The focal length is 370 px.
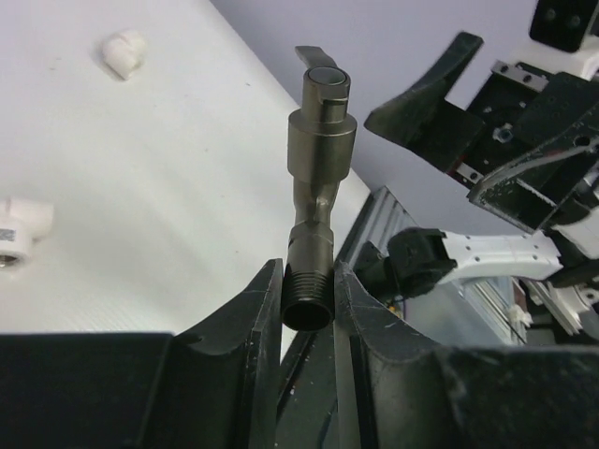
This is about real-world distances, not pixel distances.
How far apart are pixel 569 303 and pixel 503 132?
126.4 cm

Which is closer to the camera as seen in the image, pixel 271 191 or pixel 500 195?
pixel 500 195

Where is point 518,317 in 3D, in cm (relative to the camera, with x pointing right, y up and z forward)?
(57.1, -24.6, 96.3)

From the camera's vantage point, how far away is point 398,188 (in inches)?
32.40

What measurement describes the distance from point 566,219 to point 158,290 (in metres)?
0.422

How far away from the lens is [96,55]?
45.3cm

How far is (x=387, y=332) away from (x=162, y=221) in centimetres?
37.6

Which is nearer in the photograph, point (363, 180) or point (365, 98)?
point (365, 98)

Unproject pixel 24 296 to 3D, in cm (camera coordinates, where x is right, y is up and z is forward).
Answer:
(-22.5, -5.7, 29.1)

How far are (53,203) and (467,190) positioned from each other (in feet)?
2.381

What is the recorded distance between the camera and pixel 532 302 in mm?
1283

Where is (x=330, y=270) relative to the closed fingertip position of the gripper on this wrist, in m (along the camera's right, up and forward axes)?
(0.009, 0.002, -0.009)

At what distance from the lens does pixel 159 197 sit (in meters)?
0.420

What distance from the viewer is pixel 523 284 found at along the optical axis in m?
1.253

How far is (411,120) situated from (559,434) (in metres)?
0.285

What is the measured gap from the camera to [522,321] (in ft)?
3.180

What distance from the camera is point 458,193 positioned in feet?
2.566

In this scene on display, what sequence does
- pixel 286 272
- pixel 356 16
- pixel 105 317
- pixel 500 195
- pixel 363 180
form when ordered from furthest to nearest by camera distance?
pixel 363 180 → pixel 356 16 → pixel 105 317 → pixel 500 195 → pixel 286 272

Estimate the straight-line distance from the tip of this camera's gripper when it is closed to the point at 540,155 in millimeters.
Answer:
166

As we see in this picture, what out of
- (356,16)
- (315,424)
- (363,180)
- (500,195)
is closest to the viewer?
(500,195)

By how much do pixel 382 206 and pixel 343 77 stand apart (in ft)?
2.143

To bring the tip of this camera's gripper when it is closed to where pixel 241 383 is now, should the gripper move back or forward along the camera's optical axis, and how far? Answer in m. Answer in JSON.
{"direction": "back", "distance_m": 0.088}

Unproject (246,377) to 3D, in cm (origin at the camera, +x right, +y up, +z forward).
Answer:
(-1.1, -2.8, 6.7)

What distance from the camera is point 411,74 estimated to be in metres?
0.688

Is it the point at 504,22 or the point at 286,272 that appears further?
the point at 504,22

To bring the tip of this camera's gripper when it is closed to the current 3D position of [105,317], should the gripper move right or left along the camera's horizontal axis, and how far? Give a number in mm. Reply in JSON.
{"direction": "left", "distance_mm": 179}

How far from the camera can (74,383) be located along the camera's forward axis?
31 mm
